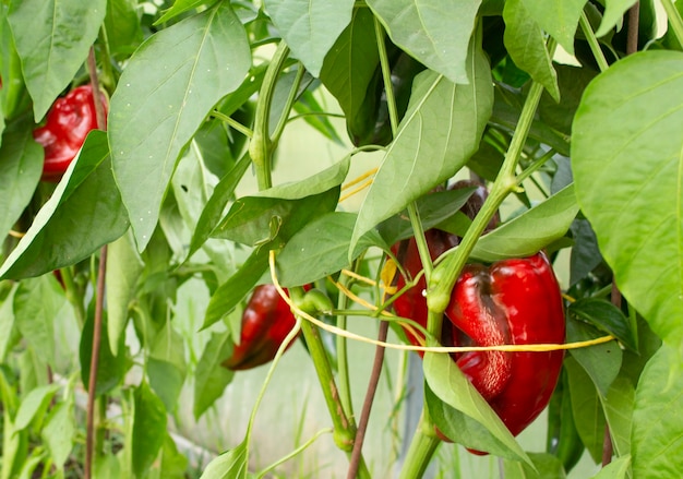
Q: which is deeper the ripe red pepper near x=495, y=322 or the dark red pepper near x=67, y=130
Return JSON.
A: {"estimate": "dark red pepper"}
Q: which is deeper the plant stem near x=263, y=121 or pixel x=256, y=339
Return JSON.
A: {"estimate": "pixel x=256, y=339"}
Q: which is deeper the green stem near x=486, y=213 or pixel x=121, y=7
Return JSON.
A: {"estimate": "pixel x=121, y=7"}
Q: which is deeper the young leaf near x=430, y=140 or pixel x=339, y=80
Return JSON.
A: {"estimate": "pixel x=339, y=80"}
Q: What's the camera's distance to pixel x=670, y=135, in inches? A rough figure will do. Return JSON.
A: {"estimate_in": 17}
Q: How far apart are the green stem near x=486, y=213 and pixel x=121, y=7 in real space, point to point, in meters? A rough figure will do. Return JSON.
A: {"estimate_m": 0.36}
